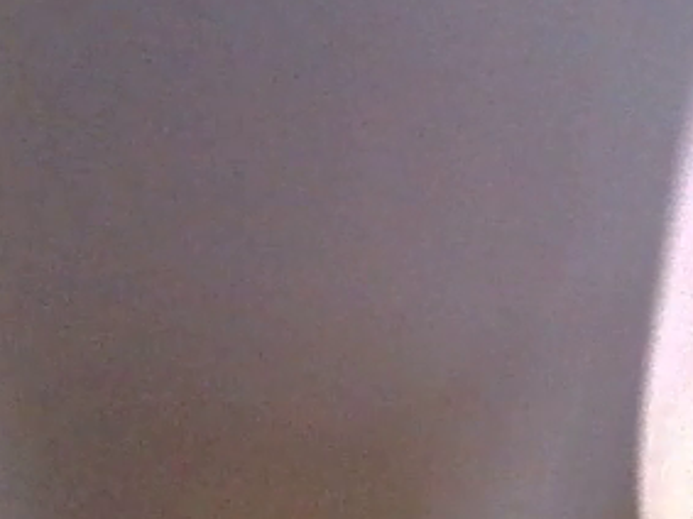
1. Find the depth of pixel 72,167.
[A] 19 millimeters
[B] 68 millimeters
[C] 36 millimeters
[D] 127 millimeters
B
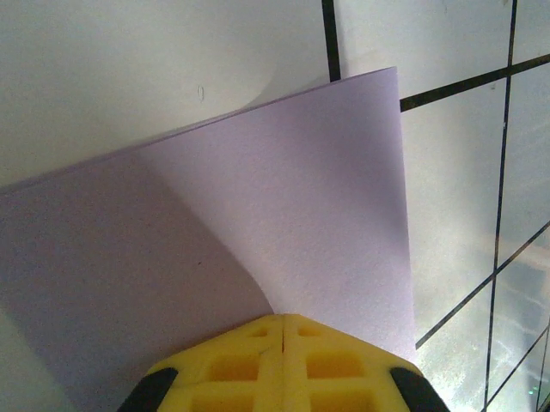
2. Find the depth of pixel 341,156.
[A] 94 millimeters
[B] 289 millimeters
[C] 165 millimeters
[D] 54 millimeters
A
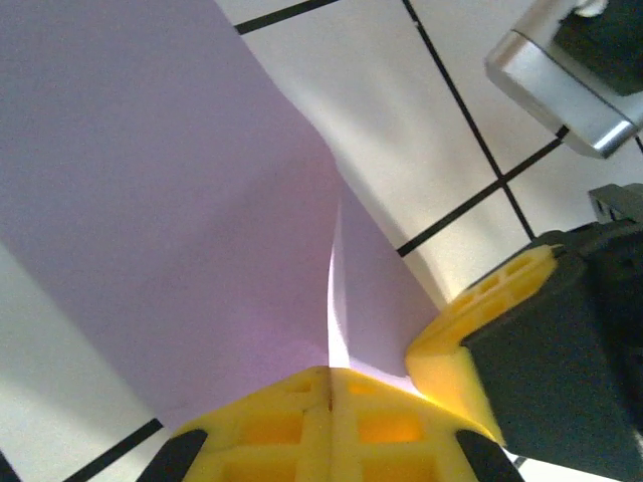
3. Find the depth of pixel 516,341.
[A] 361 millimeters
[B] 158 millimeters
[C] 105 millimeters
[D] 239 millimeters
C
